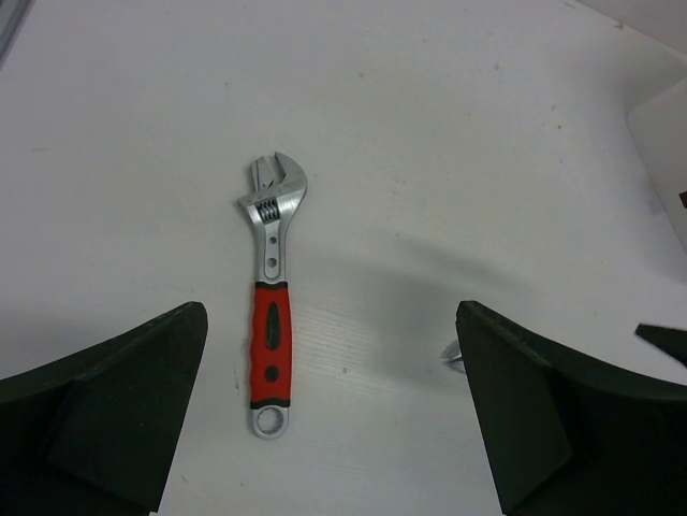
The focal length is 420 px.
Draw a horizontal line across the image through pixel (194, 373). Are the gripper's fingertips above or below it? above
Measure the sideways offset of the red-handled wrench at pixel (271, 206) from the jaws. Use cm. left by 6.2 centimetres
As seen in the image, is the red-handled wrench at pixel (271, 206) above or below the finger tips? above
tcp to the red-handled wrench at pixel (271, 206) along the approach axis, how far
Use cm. about 19.8 centimetres
